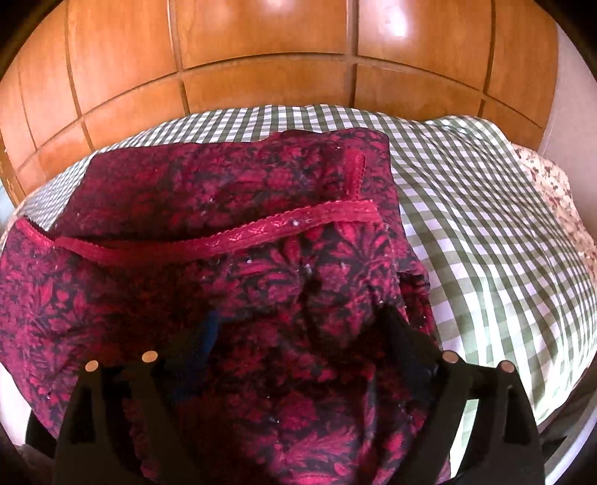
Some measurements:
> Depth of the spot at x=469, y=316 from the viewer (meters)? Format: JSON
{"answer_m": 0.121}
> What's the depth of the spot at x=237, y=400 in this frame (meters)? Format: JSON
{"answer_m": 0.083}
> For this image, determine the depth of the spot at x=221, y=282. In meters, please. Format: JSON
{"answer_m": 0.121}
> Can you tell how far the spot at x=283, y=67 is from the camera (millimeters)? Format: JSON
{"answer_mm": 382}
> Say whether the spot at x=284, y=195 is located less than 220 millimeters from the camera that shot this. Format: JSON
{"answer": true}
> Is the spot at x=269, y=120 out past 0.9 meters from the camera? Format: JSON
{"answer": false}
